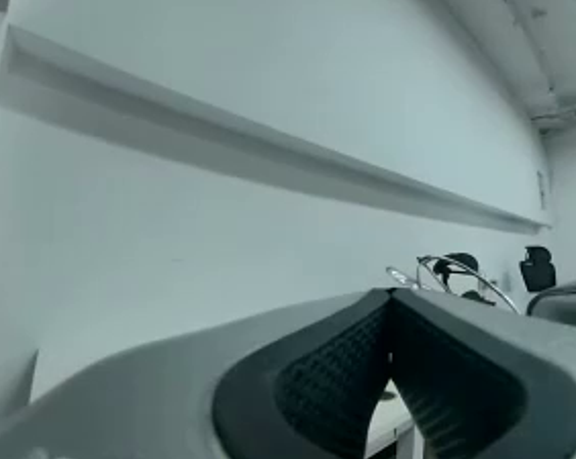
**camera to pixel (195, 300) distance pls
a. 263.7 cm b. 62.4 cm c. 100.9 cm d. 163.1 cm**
c. 100.9 cm

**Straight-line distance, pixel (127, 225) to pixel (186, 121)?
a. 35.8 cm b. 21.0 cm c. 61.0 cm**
a. 35.8 cm

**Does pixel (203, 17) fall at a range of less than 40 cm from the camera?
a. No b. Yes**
a. No

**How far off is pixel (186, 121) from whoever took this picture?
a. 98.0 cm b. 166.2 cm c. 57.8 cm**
a. 98.0 cm

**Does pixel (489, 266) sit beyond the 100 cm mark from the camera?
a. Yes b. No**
a. Yes

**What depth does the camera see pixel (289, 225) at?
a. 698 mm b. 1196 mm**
b. 1196 mm

